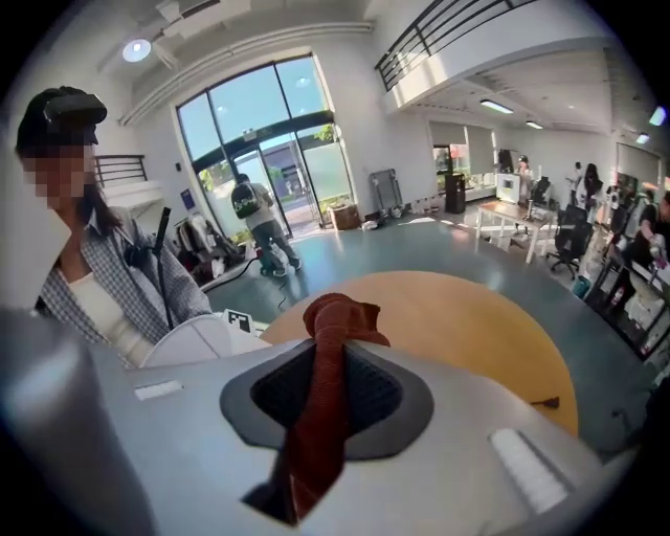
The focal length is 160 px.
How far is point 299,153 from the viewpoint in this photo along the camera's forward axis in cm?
303.4

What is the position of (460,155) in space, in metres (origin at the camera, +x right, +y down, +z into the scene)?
(3.419, -2.931, 3.032)

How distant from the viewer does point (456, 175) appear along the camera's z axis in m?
2.825

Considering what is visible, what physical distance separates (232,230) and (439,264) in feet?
13.934

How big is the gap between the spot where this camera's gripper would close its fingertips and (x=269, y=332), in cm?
54.0

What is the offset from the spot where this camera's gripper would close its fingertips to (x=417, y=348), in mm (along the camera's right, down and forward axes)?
(234, 173, 260)

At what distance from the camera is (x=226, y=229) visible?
11.305 ft

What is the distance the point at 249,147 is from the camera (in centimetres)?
269.4

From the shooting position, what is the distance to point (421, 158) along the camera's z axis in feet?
9.886

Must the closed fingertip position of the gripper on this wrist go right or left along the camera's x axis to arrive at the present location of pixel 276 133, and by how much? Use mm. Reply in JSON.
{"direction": "left", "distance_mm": 1174}

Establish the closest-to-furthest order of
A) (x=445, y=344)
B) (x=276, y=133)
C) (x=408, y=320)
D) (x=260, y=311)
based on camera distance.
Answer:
(x=445, y=344)
(x=408, y=320)
(x=260, y=311)
(x=276, y=133)

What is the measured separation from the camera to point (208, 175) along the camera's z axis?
282.8cm

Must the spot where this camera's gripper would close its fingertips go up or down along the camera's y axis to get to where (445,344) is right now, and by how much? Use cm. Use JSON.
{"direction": "down", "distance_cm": 16.3}

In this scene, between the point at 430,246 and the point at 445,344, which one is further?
the point at 430,246

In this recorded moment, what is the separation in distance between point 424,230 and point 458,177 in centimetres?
196.1

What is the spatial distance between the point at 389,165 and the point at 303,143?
198.3 centimetres

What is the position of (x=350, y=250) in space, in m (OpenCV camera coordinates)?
(0.282, -0.223, 2.530)

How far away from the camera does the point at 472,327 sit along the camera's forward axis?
13.70 inches

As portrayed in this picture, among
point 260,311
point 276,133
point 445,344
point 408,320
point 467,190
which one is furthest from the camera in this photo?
point 467,190

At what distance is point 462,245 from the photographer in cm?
191.2

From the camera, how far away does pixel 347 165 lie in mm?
3105

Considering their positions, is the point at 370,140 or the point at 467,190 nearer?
the point at 370,140

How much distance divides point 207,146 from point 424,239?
468.7cm

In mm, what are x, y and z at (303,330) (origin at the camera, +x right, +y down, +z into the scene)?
(-104, 232, 526)

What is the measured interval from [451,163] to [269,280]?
5092 millimetres

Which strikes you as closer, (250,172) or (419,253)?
(419,253)

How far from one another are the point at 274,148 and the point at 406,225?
3306 millimetres
